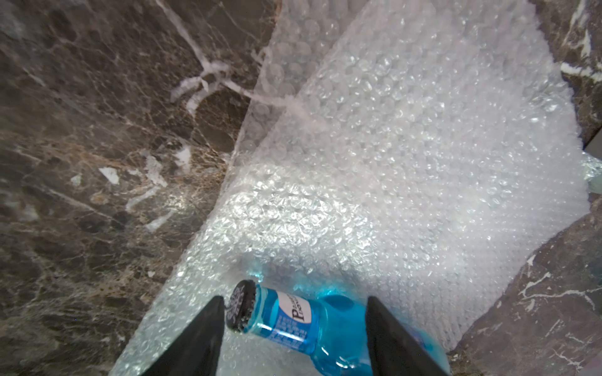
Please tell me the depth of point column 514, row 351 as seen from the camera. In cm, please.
Looks like 34.0 centimetres.
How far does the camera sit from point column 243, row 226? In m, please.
It's 0.145 metres away.
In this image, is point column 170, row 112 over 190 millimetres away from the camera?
nope
